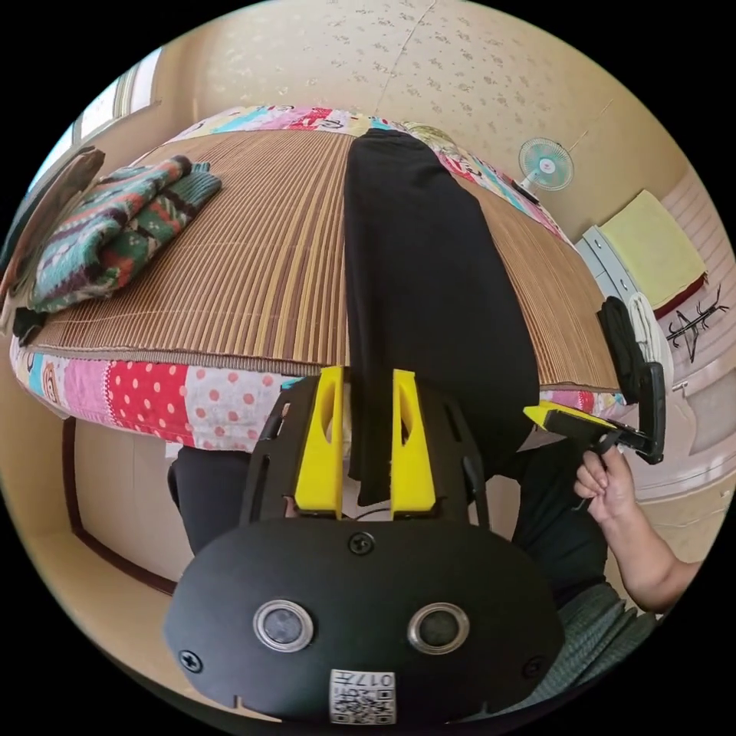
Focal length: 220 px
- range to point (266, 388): 0.163 m
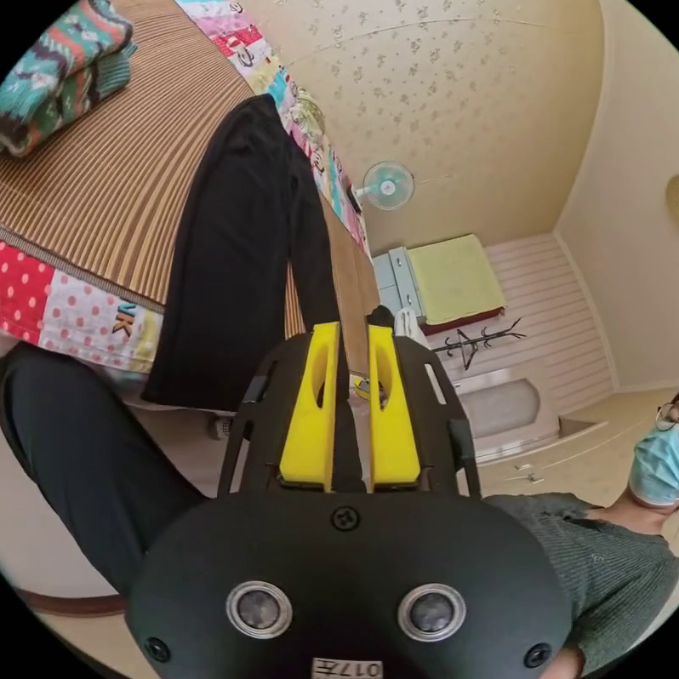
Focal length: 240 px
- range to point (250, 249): 0.437 m
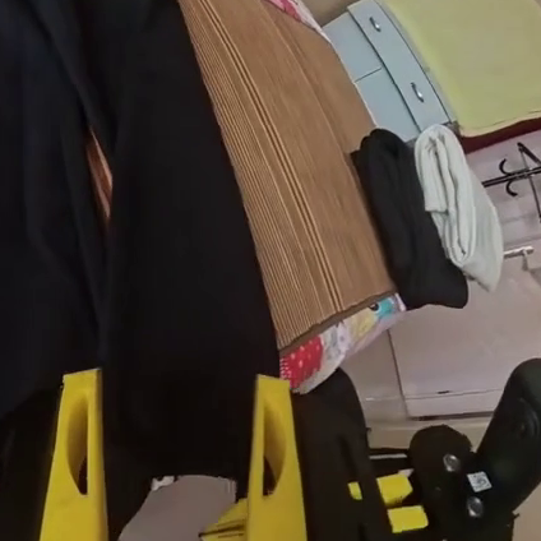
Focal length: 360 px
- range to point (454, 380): 2.412 m
